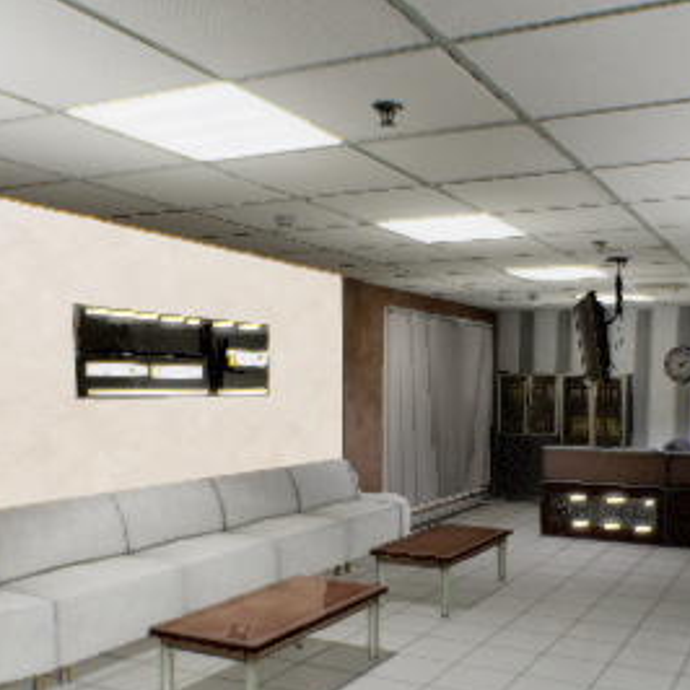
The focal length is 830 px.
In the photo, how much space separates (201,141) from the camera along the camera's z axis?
4672mm

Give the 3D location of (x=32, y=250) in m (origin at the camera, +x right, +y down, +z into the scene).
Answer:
(-2.26, -0.65, 6.57)

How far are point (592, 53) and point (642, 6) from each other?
0.38 metres

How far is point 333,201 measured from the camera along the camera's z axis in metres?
6.03

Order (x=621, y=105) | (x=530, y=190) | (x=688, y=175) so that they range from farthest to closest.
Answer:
1. (x=530, y=190)
2. (x=688, y=175)
3. (x=621, y=105)

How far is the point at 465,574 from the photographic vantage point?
27.9ft

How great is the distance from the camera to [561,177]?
5144 mm

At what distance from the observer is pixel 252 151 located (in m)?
4.83

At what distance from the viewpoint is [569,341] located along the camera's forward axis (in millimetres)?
13955

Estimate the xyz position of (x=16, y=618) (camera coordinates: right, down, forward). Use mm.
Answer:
(-2021, 1733, 5239)

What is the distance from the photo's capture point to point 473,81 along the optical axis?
361cm

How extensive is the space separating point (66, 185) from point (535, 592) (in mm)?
5338

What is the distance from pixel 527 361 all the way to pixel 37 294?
9.52m

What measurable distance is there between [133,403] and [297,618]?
9.57 ft

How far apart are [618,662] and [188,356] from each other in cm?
453

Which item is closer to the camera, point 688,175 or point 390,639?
point 688,175

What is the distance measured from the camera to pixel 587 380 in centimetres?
865

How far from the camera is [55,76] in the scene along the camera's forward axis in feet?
12.4

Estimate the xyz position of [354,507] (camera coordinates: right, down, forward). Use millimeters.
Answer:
(134, 1834, 9103)

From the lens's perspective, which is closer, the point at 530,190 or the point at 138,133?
the point at 138,133

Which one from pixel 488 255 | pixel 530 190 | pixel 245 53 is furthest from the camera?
pixel 488 255

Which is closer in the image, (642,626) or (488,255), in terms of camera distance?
(642,626)

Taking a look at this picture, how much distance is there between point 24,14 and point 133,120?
1175mm
